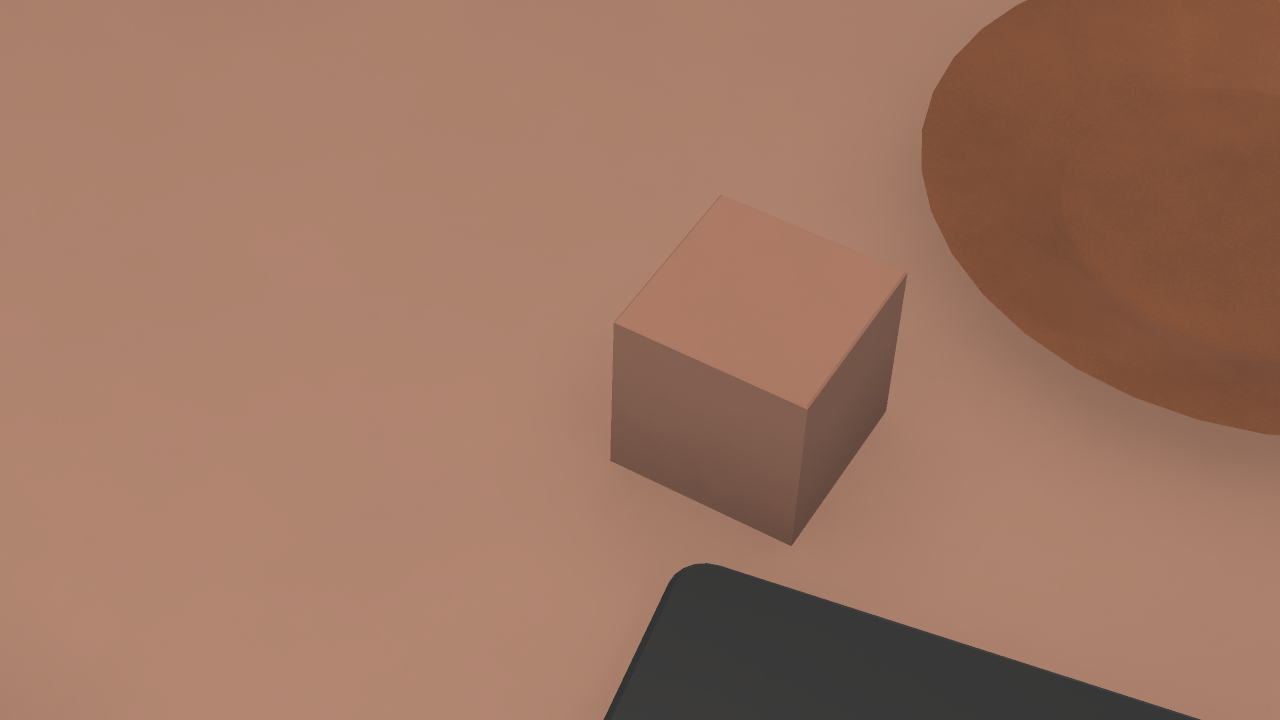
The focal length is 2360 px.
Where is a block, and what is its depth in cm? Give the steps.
Location: (754, 367)
Edge pixels: (688, 497), (812, 233)
Size in pixels = √((812 − 688)² + (497 − 233)²) = 292 px
Physical size ≈ 7.1 cm
Distance from the camera = focal length × physical size / size in pixels = 2360 × 7.1 / 292 = 57.4 cm
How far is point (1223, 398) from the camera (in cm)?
58.3
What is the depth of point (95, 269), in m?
0.624
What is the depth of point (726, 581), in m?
0.544
